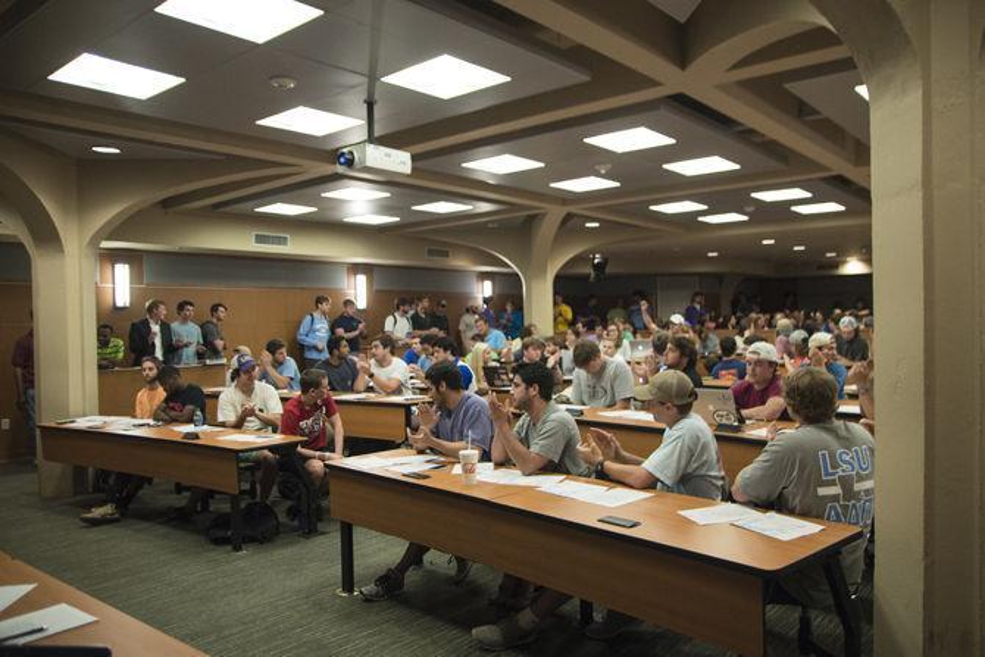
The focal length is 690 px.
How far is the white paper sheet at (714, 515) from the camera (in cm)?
277.7
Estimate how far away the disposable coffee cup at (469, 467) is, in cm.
344.9
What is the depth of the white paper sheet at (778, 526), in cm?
259.0
